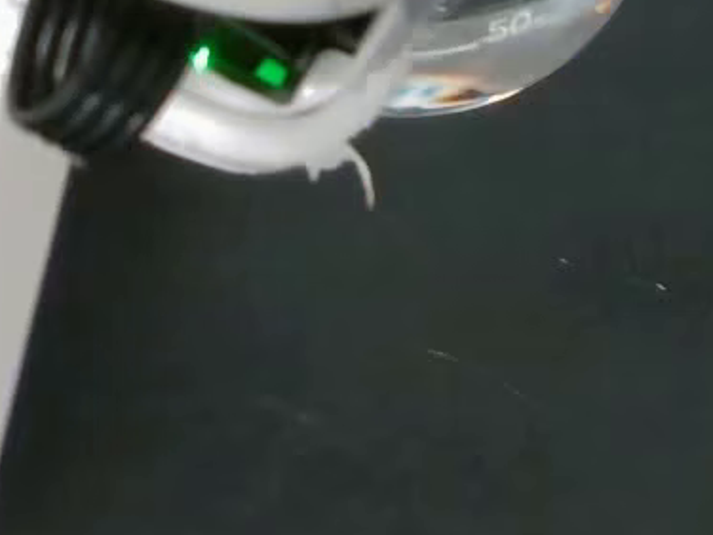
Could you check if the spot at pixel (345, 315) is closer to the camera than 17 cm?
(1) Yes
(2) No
(2) No
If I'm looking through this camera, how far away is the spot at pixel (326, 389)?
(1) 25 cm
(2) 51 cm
(1) 25 cm
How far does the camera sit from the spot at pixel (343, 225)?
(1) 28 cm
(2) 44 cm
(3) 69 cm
(1) 28 cm
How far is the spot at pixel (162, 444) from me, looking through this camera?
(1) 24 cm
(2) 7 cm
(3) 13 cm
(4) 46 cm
(1) 24 cm
